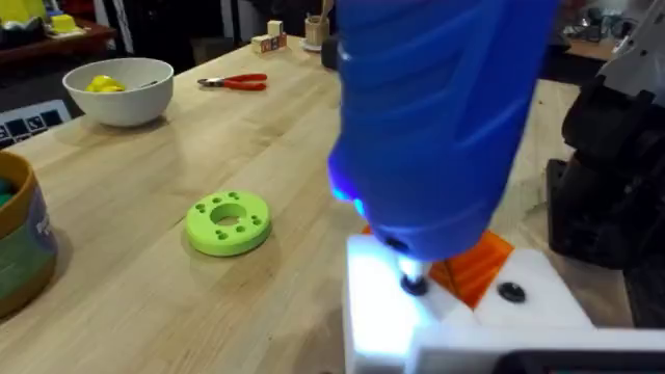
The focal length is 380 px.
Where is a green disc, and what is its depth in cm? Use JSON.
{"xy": [227, 219], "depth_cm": 42.1}
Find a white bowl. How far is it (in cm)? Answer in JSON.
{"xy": [132, 107], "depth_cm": 54.7}
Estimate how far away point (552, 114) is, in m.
0.704
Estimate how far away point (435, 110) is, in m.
0.099
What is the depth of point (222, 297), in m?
0.343
